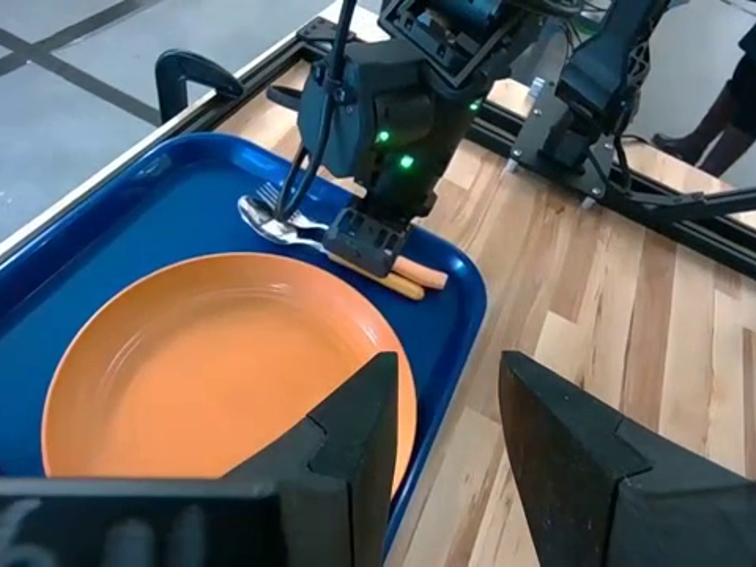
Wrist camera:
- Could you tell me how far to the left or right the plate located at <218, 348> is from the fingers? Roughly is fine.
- Left 16 centimeters
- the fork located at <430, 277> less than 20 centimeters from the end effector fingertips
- No
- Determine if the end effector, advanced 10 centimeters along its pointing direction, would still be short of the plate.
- Yes
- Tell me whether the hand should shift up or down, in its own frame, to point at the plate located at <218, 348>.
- Down
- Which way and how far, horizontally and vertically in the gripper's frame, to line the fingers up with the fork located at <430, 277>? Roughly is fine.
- Right 1 centimeter, down 10 centimeters
